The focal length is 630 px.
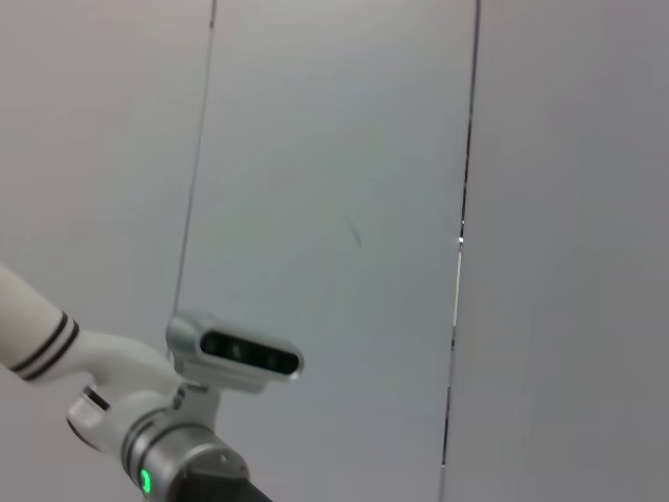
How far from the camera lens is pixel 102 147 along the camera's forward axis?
817 millimetres

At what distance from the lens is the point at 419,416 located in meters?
0.959

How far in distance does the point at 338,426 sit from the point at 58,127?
0.548m

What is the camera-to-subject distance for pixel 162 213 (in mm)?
839

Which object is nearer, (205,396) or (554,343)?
(205,396)

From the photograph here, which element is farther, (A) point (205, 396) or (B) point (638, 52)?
(B) point (638, 52)

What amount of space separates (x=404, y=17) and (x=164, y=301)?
1.863ft

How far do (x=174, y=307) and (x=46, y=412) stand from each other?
7.59 inches

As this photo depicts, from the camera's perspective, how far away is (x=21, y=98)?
786mm

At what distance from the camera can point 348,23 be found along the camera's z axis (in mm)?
960

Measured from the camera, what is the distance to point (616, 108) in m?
0.800

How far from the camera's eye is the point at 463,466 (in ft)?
3.022

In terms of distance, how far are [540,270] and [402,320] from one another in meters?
0.219

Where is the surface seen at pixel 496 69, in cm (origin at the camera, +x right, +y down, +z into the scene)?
(23.7, -28.1, 97.6)

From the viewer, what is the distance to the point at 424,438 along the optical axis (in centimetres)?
95.9

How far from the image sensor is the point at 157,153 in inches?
33.13

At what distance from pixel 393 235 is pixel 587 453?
397 mm

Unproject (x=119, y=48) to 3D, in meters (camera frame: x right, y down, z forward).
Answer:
(-0.290, -0.266, 0.834)

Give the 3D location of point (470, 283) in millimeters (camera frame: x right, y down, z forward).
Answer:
(197, 48, 965)

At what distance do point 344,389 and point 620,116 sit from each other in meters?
0.518
